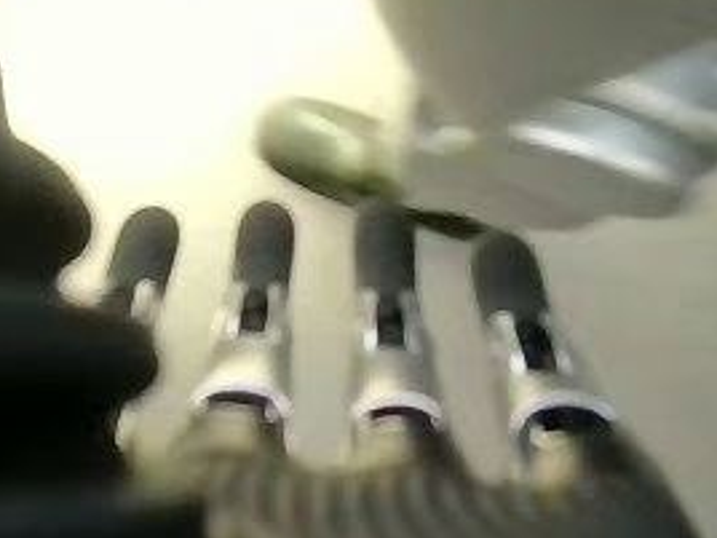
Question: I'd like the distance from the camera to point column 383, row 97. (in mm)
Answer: 568

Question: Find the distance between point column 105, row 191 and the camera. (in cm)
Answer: 56.9

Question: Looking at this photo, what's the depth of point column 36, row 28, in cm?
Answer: 54.1

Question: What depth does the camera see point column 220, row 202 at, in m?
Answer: 0.570

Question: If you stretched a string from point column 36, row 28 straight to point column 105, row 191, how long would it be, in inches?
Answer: 4.9

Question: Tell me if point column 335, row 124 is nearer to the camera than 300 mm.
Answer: no

